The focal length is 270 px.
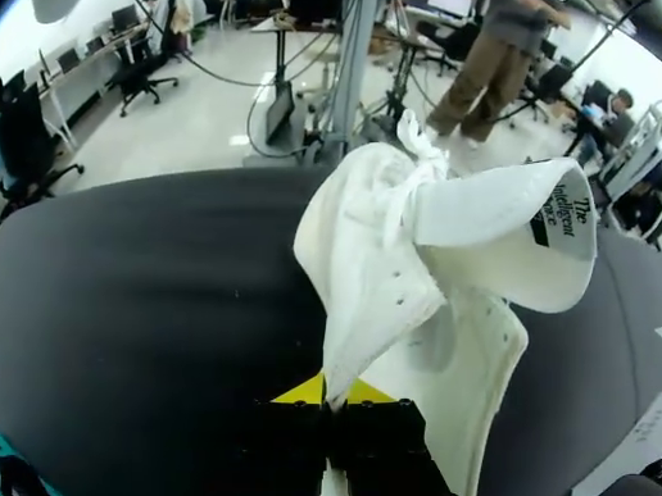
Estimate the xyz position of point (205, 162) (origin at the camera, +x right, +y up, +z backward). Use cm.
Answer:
(-73.1, 51.7, -142.0)

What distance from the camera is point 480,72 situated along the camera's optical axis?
1.20 m

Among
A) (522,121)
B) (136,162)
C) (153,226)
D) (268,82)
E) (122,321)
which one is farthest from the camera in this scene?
(522,121)

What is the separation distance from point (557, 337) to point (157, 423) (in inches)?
15.40

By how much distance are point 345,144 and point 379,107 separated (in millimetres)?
294

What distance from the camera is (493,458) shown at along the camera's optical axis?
14.4 cm

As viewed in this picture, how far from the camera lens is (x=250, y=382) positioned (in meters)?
0.17

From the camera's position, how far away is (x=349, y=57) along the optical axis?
685mm

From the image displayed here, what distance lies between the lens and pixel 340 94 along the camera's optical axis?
833 millimetres

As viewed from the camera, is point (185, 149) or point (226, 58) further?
point (226, 58)

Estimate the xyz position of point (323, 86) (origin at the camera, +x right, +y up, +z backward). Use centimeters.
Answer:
(-6.3, 127.8, -186.5)

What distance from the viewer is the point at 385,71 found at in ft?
7.99

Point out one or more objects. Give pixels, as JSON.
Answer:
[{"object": "tongue", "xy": [524, 232]}]

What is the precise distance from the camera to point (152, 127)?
5.414 feet

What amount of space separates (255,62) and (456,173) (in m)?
2.43

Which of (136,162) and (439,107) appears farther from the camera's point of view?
(439,107)

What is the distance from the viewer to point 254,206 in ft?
0.86

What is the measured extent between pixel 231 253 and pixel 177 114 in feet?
7.19
